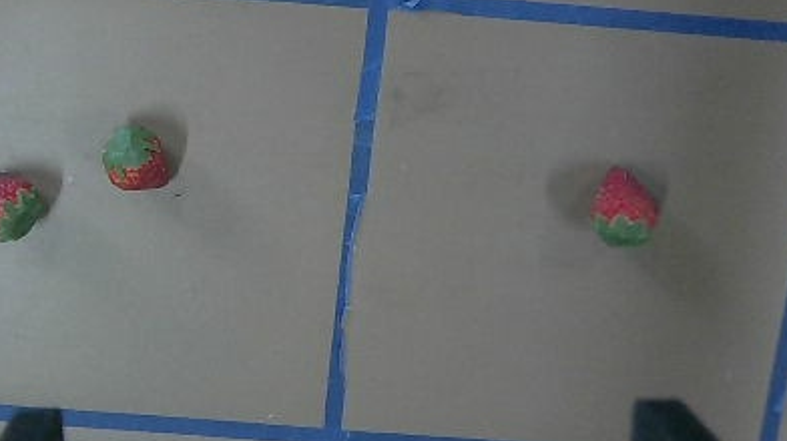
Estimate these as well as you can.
Does the strawberry at pixel 133,153 surpass 0.01 metres in width? (Y/N)
=> Y
